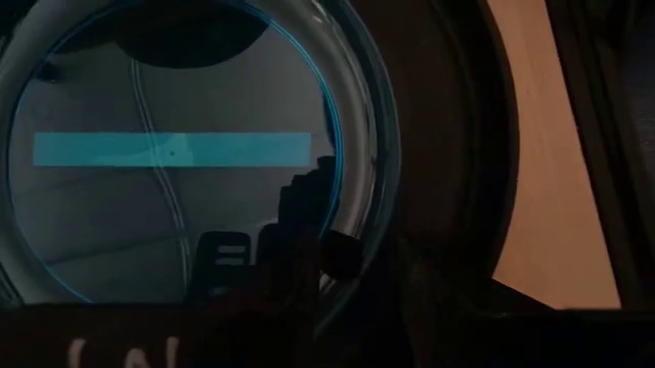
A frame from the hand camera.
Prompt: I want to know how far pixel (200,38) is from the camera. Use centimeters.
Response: 12.2 cm

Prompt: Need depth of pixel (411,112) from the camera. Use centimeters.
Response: 12.0 cm

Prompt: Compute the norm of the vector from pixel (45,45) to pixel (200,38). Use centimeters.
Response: 5.6 cm

